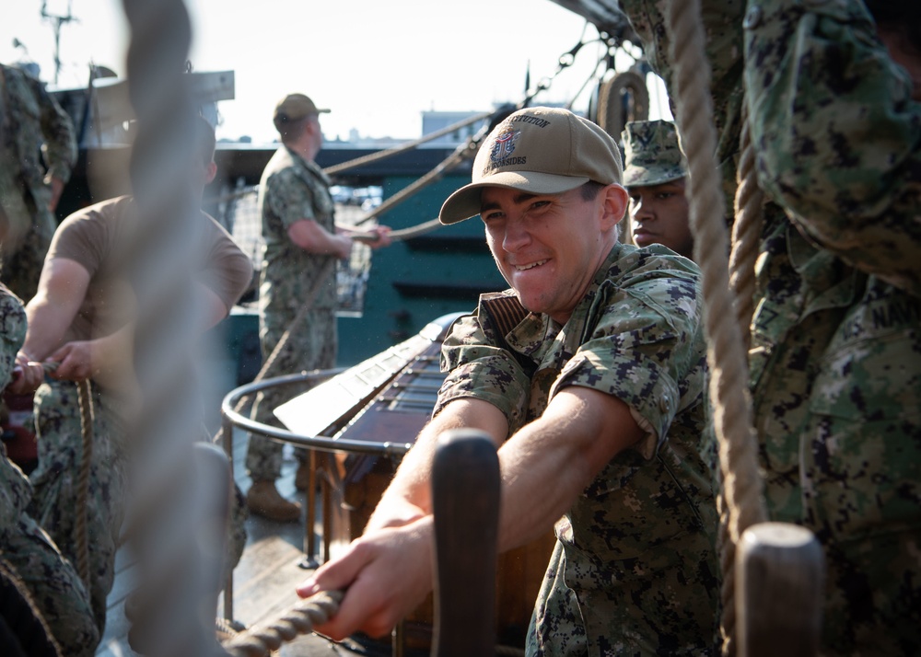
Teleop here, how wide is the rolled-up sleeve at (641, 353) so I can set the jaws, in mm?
About 166 mm.
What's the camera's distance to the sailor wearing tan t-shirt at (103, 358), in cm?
The camera is 284 cm from the sailor wearing tan t-shirt at (103, 358).
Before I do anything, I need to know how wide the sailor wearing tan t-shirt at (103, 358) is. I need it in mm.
Looks like 455 mm.
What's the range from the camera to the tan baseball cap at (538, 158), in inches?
It's 77 in away.
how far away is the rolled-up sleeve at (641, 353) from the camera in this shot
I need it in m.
1.73 m from the camera.
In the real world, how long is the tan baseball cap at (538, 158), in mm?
Looks like 294 mm.
